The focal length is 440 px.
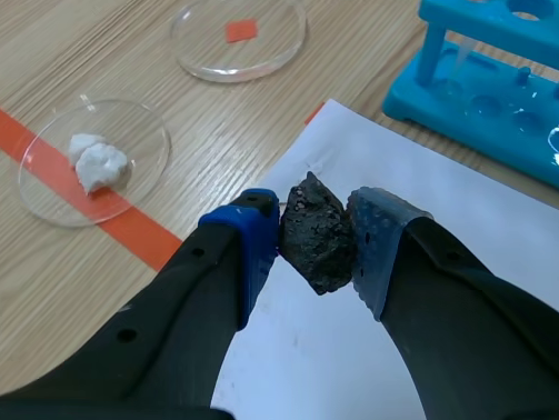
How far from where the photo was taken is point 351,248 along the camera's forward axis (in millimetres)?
131

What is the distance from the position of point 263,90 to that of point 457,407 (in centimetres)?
21.7

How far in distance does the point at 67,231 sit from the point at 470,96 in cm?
22.7

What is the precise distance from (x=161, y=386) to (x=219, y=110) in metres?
0.213

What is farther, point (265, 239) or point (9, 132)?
point (9, 132)

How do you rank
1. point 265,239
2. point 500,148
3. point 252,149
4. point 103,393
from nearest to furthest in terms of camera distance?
1. point 103,393
2. point 265,239
3. point 500,148
4. point 252,149

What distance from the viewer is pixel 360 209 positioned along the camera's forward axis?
0.126m

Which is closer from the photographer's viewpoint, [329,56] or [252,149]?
[252,149]

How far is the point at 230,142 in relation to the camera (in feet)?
0.826

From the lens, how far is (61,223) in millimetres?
235

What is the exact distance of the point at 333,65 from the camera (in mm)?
273

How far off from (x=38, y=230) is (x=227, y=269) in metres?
0.179

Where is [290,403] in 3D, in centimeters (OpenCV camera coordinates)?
(0.5, 8.0, 18.0)

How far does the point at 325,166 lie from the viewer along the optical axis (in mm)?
236

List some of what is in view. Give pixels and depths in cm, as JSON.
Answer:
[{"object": "white paper", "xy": [363, 379], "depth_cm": 18.2}]

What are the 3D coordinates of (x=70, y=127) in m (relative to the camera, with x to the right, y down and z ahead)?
(-0.130, -0.052, 0.269)

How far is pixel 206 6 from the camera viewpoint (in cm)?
31.4

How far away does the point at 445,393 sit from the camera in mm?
95
